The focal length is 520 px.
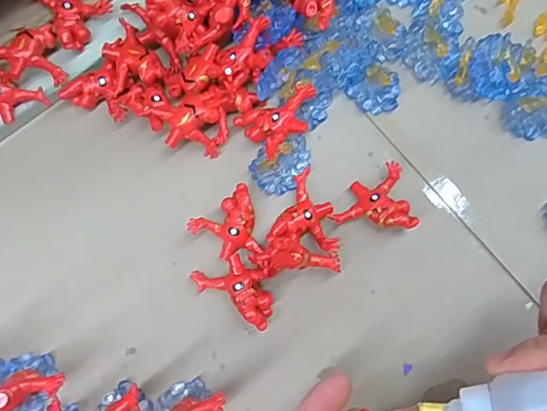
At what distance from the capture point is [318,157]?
0.313m

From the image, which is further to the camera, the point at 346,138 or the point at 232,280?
the point at 346,138

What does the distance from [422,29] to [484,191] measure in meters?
0.102

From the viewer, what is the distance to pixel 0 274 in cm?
29.9

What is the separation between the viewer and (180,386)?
0.283m

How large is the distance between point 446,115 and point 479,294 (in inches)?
4.21

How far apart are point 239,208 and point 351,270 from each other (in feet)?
0.236

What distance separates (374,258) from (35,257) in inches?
7.64

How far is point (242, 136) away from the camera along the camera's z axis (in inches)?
12.35

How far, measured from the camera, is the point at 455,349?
0.282 metres

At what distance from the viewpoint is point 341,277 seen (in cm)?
29.2

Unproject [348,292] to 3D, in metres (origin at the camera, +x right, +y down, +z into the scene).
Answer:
(0.042, 0.049, 0.291)

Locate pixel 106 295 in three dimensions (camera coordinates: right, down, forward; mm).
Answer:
(-95, 51, 295)

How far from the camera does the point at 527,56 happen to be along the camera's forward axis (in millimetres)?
312

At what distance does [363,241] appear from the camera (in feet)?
0.974

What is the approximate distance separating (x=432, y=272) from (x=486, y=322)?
0.038 meters

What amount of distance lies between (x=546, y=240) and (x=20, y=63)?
318mm

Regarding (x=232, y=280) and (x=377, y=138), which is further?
(x=377, y=138)

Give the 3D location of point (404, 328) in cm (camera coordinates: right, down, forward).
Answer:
(7.2, 6.8, 28.6)

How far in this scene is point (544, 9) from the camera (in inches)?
12.70
